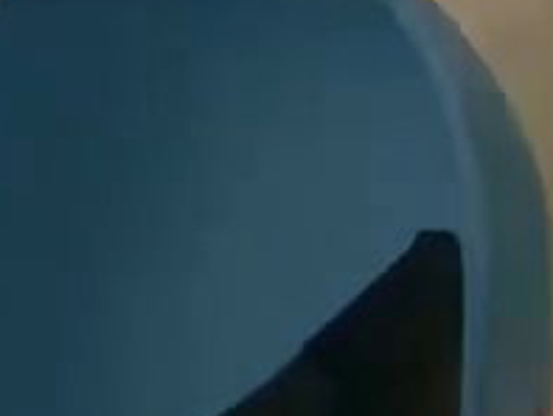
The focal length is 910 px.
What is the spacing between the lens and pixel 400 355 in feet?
0.24

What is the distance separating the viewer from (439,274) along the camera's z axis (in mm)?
91

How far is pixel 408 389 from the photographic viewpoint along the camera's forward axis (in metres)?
0.07

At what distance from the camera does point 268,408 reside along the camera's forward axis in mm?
68

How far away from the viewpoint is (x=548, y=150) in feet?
0.86

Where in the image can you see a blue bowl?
(183, 164)
